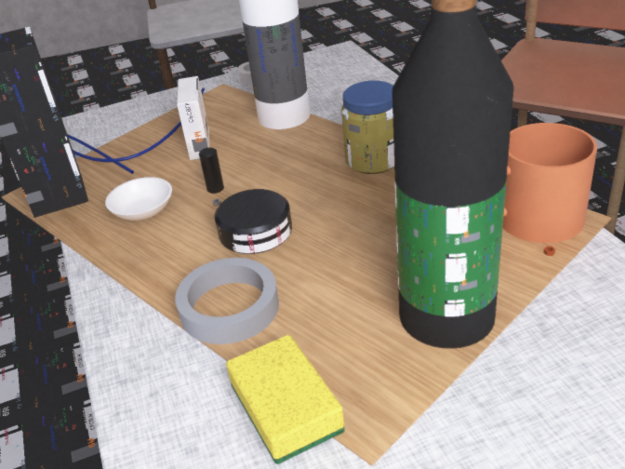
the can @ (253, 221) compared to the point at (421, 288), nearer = the point at (421, 288)
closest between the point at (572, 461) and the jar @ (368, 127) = the point at (572, 461)
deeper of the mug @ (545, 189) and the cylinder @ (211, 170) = the cylinder
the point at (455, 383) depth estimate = 23.7 inches
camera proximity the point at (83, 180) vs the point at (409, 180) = the point at (409, 180)
